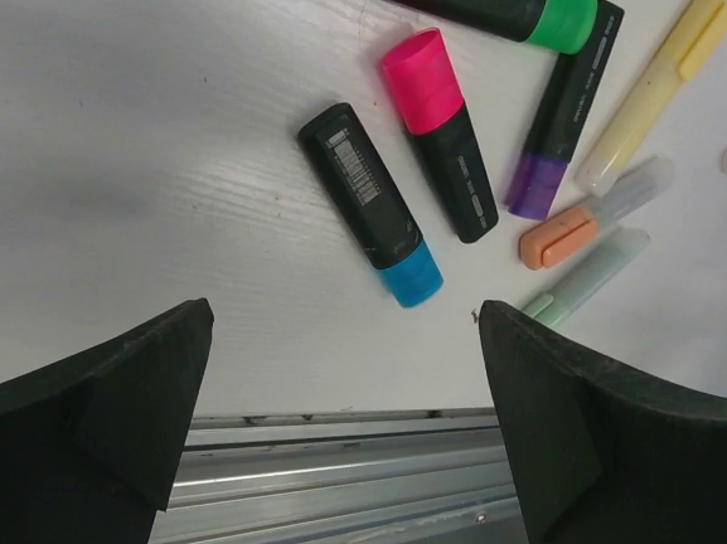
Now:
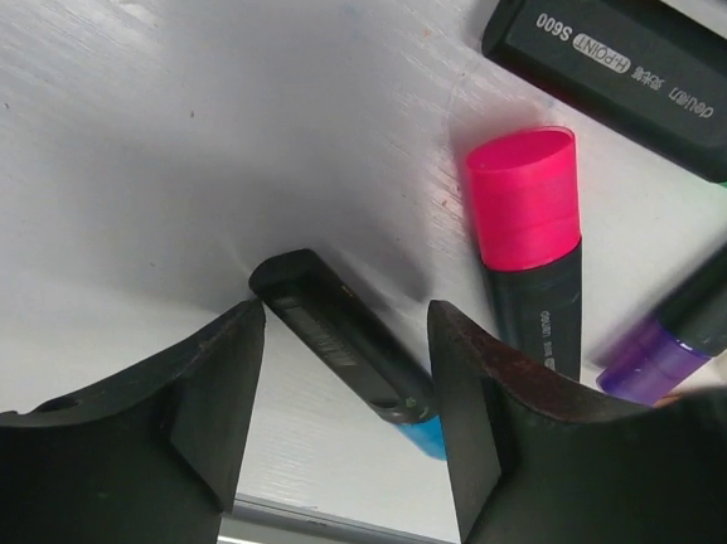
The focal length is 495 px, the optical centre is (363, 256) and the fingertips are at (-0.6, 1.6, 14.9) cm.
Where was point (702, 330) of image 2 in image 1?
[554, 144]
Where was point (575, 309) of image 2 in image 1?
[476, 151]
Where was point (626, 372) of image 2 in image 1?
[523, 193]
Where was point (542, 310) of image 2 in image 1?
[458, 156]
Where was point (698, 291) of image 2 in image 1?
[543, 121]
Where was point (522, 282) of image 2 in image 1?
[437, 138]
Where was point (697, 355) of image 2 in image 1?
[559, 164]
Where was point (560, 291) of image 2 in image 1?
[463, 138]
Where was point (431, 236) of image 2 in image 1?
[370, 127]
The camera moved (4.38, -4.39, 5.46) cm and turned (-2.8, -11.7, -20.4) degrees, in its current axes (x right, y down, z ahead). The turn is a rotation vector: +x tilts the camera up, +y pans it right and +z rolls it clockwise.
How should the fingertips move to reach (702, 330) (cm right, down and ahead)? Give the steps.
Same point in image 1: (554, 144)
Lens distortion: small
Without the rotation = (554, 144) rotated by (2.8, 11.7, 20.4) degrees = (719, 207)
Parallax in y = 207 - 330 = -123 px
Pixels from centre = 207 - 256 = -49 px
Depth = (focal length * move down - pixels from centre * move ahead) / parallax = (495 * (-4.39) - (-49) * 5.46) / (-123) = (-2173.05 - (-267.54)) / (-123) = -1905.51 / (-123) = 15.5 cm
Right of the camera ≈ 10.8 cm
Down from the camera ≈ 2.3 cm
From the fingertips = (right, down, depth) - fingertips = (10.8, 2.3, 15.5) - (-0.6, 1.6, 14.9) = (11.4, 0.7, 0.6) cm
Would the fingertips close on that exact spot? no
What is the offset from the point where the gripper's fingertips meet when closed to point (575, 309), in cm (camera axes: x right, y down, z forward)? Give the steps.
Same point in image 1: (476, 151)
Lens distortion: small
Without the rotation = (476, 151) rotated by (2.8, 11.7, 20.4) degrees = (627, 186)
Parallax in y = 186 - 309 = -123 px
Pixels from centre = 186 - 256 = -70 px
Depth = (focal length * move down - pixels from centre * move ahead) / parallax = (495 * (-4.39) - (-70) * 5.46) / (-123) = (-2173.05 - (-382.2)) / (-123) = -1790.85 / (-123) = 14.6 cm
Right of the camera = (x - centre x) * depth / focal length = (575 - 363) * 14.6 / 495 = 6.3 cm
Down from the camera = (y - centre y) * depth / focal length = (309 - 256) * 14.6 / 495 = 1.6 cm
From the fingertips = (right, down, depth) - fingertips = (6.3, 1.6, 14.6) - (-0.6, 1.6, 14.9) = (6.9, 0.0, -0.3) cm
Would the fingertips close on that exact spot? no
